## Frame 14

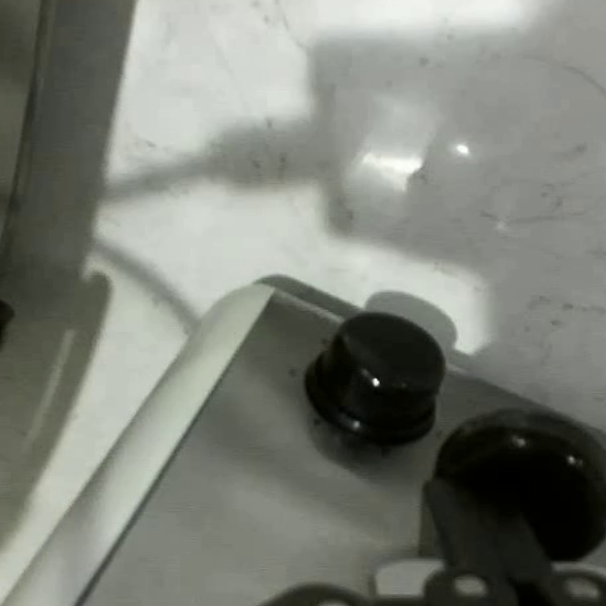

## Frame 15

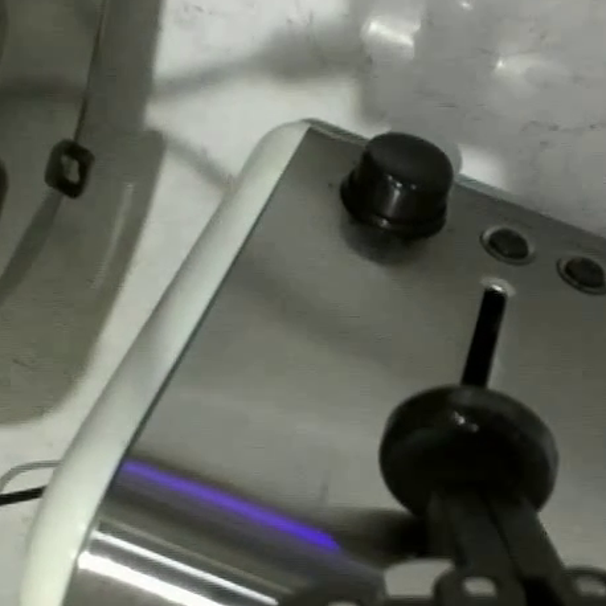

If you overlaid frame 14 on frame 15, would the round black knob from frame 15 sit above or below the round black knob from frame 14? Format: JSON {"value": "above"}
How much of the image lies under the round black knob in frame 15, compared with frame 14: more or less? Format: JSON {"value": "more"}
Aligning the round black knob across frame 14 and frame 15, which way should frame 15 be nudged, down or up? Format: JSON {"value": "down"}
